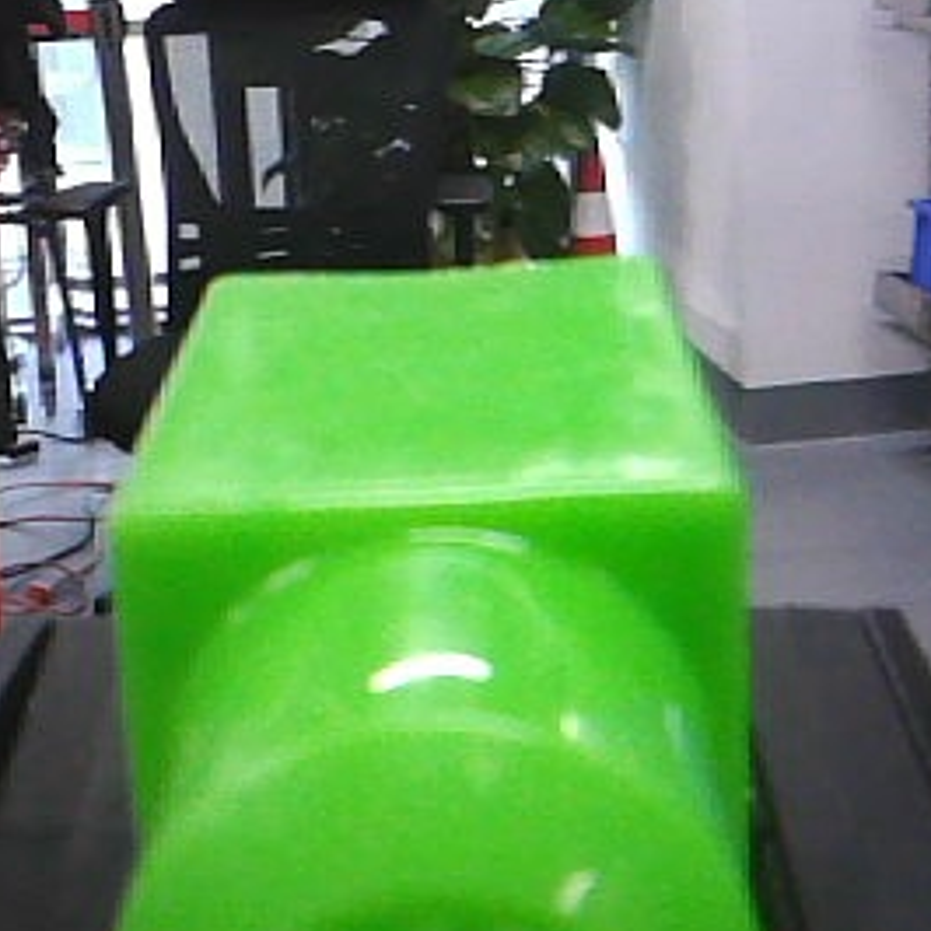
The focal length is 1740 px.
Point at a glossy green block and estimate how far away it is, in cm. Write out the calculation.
Location: (432, 512)
Edges: (127, 705), (747, 705)
Size in pixels = 747 − 127 = 620 px
Real size ≈ 3.1 cm
Distance from the camera = focal length × real size / size in pixels = 1740 × 3.1 / 620 = 8.7 cm
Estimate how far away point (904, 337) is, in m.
3.093
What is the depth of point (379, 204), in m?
2.682
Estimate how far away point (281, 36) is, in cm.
264.0
